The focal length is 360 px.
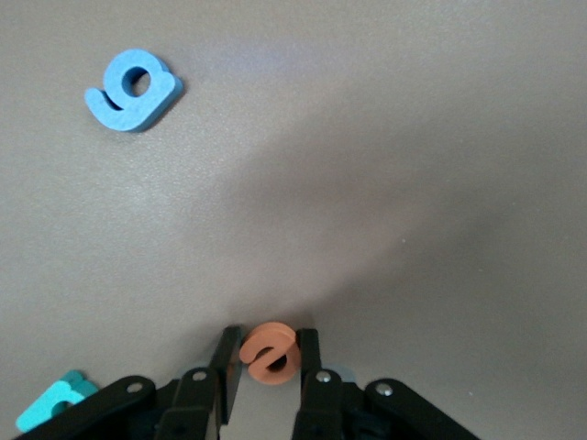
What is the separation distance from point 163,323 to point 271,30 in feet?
0.43

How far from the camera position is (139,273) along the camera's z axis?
0.505ft

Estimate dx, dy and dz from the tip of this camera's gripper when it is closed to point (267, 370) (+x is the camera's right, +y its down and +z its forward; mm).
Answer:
(-1, 5, -11)

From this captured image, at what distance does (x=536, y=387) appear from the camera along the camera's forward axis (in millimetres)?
161

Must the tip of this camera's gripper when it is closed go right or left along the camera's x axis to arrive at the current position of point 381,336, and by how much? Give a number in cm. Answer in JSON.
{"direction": "right", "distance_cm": 4.9}

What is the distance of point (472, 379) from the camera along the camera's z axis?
16.1cm

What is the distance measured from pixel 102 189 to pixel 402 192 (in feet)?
0.41

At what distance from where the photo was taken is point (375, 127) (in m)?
0.14

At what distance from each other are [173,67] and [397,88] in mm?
91

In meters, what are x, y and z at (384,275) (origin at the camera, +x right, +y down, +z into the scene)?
(0.039, 0.023, 0.154)

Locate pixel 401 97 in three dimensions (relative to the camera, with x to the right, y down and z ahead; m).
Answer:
(0.043, -0.050, 0.144)

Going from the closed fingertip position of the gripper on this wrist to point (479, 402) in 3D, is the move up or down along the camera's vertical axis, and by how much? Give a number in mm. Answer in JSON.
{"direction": "down", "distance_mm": 24}

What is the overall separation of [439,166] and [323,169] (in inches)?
1.91

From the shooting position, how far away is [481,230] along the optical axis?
0.496 ft

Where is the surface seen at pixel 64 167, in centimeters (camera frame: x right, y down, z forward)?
(-9.7, -2.3, 14.7)

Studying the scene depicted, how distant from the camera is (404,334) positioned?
0.16 meters

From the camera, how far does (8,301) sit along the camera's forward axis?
156 millimetres

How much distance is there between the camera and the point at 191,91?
143mm

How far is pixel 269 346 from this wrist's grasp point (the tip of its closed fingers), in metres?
0.01

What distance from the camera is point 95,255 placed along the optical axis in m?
0.15

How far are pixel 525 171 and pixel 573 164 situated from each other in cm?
2.0

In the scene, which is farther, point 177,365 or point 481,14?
point 177,365

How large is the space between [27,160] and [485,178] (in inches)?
7.55
